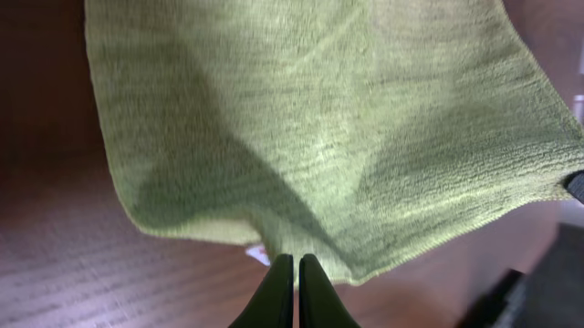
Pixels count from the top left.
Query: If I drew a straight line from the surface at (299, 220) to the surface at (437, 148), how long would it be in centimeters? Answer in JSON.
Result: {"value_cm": 12.5}
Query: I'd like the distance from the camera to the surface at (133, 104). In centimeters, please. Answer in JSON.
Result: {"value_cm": 11.7}
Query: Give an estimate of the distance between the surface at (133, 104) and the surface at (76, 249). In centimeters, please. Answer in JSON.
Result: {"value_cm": 6.0}
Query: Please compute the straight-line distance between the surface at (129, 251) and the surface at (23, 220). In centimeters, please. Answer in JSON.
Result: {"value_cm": 3.7}
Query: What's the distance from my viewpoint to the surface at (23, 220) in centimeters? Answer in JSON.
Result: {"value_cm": 10.2}
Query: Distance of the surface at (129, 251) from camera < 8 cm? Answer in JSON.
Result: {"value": false}
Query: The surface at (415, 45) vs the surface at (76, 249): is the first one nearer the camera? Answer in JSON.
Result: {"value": false}
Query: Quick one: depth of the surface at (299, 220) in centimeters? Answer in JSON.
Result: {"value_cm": 16.6}
